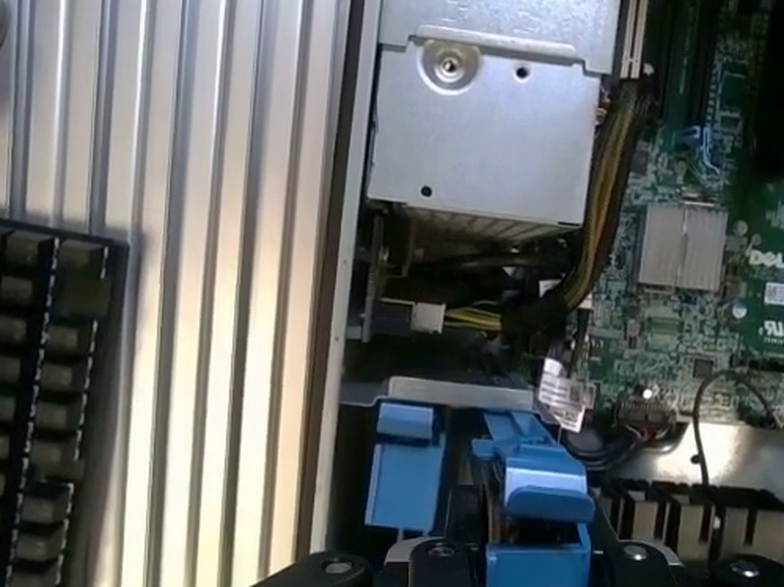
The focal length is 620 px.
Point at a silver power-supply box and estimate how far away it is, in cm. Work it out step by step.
Pixel: (497, 19)
Opposite edges: (380, 71), (599, 90)
Size in pixels = sqrt((599 - 380)^2 + (90 - 71)^2) = 220 px
Physical size ≈ 6.2 cm
Depth = focal length * physical size / size in pixels = 620 * 6.2 / 220 = 17.5 cm
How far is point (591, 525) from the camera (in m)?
0.128
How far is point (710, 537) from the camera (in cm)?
26.7
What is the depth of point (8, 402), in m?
0.297
